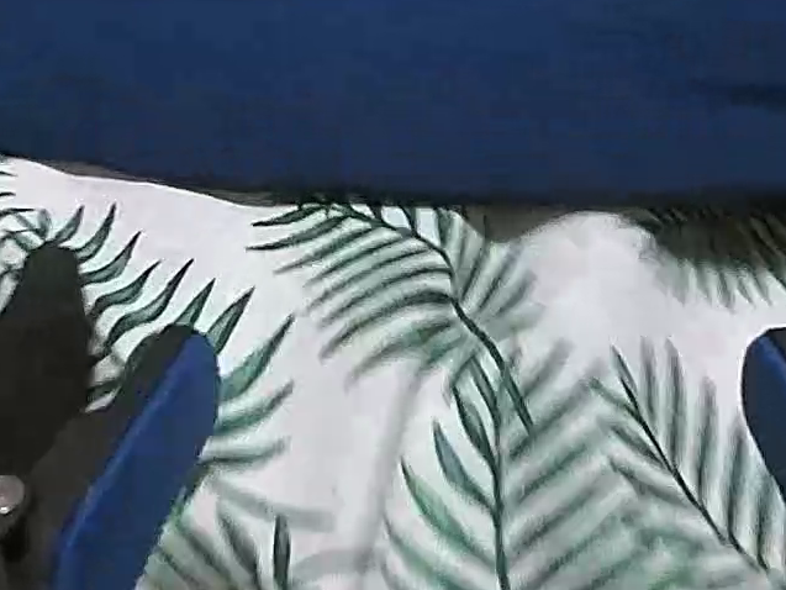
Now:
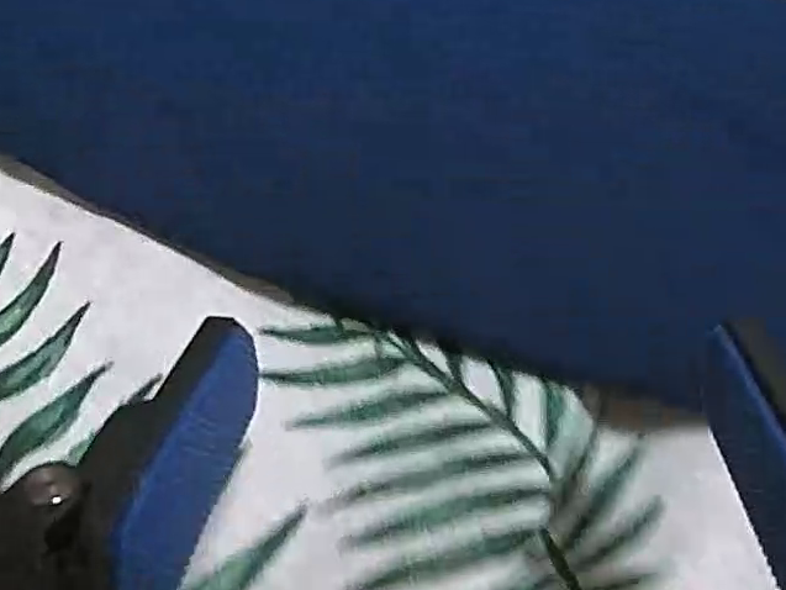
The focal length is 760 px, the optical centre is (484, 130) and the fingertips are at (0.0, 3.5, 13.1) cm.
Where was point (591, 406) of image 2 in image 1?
[475, 222]
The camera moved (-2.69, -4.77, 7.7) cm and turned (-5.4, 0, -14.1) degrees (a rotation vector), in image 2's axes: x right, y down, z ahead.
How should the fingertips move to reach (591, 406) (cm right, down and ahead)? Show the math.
In image 1: (475, 222)
Lens distortion: large, but it has little effect on this depth
With the camera's turn undone = (475, 222) rotated by (5.4, 0, 14.1) degrees = (462, 146)
Disparity in y = 146 − 406 = -260 px
Pixels from centre = 146 − 130 = 16 px
Depth = (focal length × move down − pixels from centre × move ahead) / disparity = (760 × (-4.77) − 16 × 7.7) / (-260) = (-3625.2 − 123.2) / (-260) = -3748.4 / (-260) = 14.4 cm
Right of the camera ≈ 2.1 cm
Down from the camera ≈ 5.5 cm
Offset = (right, down, depth) − fingertips = (2.1, 5.5, 14.4) − (0.0, 3.5, 13.1) = (2.1, 2.0, 1.3) cm
Between the fingers? no
